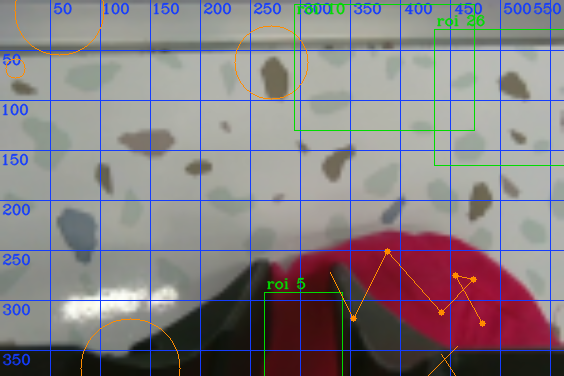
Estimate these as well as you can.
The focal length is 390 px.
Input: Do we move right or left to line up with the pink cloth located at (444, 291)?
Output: Right
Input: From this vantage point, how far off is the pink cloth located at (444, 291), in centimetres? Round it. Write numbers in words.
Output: Sixteen centimetres
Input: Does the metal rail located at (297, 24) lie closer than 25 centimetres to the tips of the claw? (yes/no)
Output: Yes
